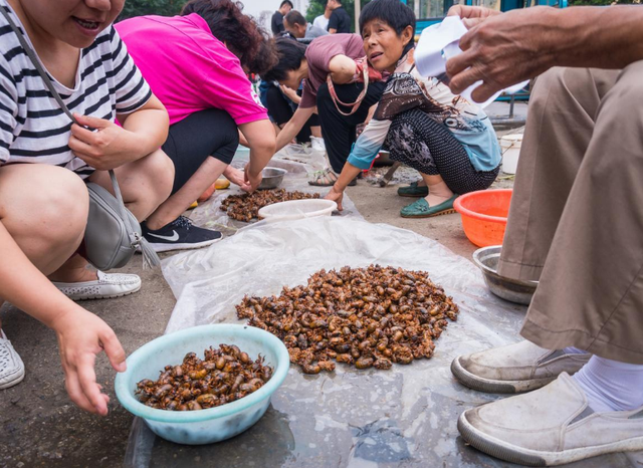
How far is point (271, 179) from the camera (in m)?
4.730
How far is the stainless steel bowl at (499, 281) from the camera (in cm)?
216.6
